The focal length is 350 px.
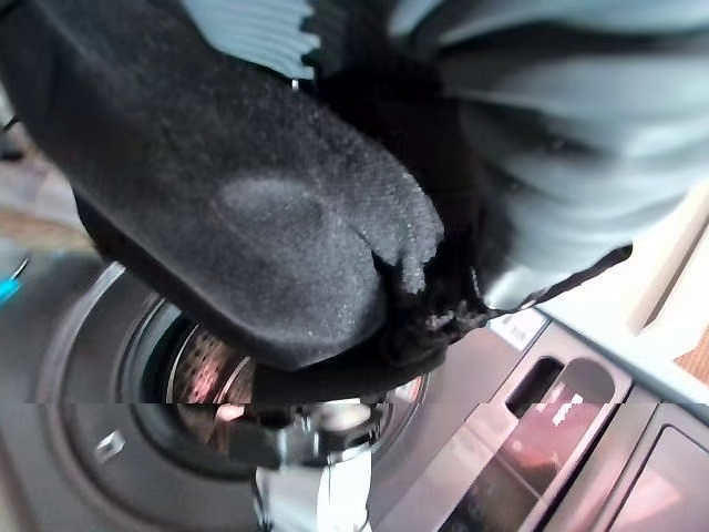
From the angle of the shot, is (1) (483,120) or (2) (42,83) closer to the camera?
(1) (483,120)

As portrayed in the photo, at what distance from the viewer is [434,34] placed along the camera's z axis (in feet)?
0.20

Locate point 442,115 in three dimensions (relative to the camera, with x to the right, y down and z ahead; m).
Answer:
(0.023, -0.048, 0.098)

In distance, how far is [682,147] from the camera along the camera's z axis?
3.02 inches

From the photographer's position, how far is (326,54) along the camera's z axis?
94mm

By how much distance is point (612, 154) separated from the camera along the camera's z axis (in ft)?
0.26

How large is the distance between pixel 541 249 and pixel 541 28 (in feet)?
0.20

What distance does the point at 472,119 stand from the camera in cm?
7.2

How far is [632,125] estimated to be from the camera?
0.234ft

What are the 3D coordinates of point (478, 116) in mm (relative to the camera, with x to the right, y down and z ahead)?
(24, -35, 71)

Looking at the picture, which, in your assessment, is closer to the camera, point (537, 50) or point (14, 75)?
point (537, 50)

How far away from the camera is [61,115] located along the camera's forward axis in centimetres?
11.0

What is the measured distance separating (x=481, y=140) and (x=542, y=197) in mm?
19

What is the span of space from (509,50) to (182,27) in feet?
0.32

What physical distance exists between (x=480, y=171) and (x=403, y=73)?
0.105 ft

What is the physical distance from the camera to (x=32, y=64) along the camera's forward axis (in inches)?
4.01

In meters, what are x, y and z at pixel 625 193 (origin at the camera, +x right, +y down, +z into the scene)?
(0.066, -0.023, 0.087)

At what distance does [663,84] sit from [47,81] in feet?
0.52

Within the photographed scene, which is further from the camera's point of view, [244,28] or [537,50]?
[244,28]

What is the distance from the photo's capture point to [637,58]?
62 mm
